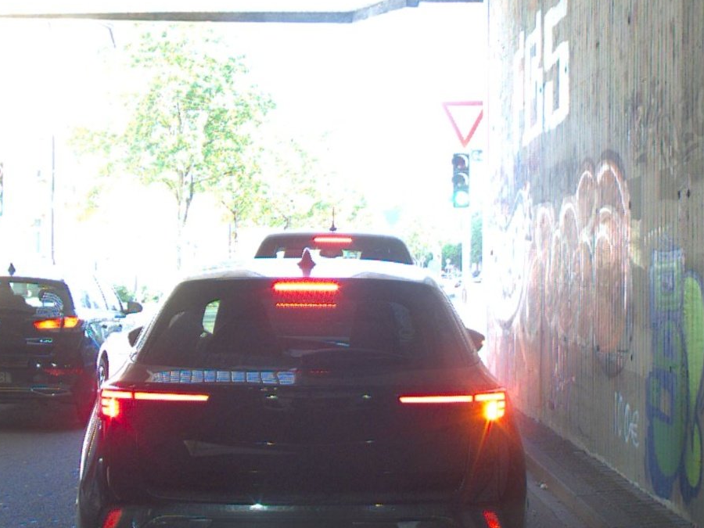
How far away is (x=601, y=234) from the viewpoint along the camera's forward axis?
9701 mm

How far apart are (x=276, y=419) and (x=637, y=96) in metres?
4.92

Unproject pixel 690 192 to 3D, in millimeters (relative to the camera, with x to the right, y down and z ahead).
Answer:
(1991, -401, 7409)

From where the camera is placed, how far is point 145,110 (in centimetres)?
5566

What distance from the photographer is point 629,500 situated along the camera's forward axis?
311 inches

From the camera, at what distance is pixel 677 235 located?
7695 mm

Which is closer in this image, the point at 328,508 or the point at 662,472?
the point at 328,508

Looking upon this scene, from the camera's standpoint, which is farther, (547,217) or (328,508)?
(547,217)

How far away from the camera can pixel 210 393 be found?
468 cm

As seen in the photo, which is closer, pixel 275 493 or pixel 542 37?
pixel 275 493

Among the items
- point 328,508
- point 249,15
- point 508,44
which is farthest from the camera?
point 249,15

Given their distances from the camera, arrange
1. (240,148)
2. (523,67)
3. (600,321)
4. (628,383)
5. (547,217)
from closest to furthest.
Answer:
(628,383)
(600,321)
(547,217)
(523,67)
(240,148)

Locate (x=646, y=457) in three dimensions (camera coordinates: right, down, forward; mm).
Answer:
(1954, 1225, 8347)

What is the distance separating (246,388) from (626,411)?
16.1 feet

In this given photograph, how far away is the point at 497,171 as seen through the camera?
1506 centimetres

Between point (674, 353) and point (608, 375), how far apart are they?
1837 millimetres

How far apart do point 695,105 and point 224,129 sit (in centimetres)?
5041

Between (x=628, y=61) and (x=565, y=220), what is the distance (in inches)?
94.9

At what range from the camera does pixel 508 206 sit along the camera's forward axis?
566 inches

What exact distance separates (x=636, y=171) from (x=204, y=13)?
1010cm

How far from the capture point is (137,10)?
17.2m

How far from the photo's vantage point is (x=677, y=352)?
7.67 m

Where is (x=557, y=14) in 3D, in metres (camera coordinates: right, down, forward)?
(1.86, -2.16, 11.44)
